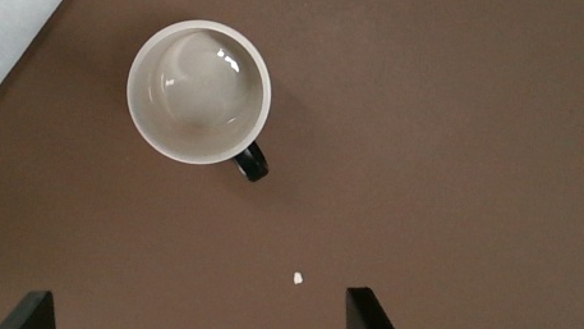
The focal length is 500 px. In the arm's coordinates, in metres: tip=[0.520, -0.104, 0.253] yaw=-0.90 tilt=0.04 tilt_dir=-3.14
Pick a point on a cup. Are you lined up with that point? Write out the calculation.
Cup: pixel (198, 87)
Spot straight below the gripper: (222, 164)
Offset right in the picture ≈ -0.022 m
Offset up in the picture ≈ 0.047 m
Picture right, in the arm's axes = (cos(yaw), sin(yaw)) = (cos(-0.90), sin(-0.90)) = (0.622, -0.783)
Picture up, in the arm's axes = (-sin(yaw), cos(yaw)) = (0.783, 0.622)
Move = offset right × picture right + offset up × picture up = -0.022 × (0.622, -0.783) + 0.047 × (0.783, 0.622) = (0.023, 0.046) m
New position = tip + move = (0.520, -0.104) + (0.023, 0.046) = (0.543, -0.058) m
Distance to move = √(0.023² + 0.046²) = 0.051 m
Lined up (within 0.02 m)? 0.051 ≥ 0.02, so no
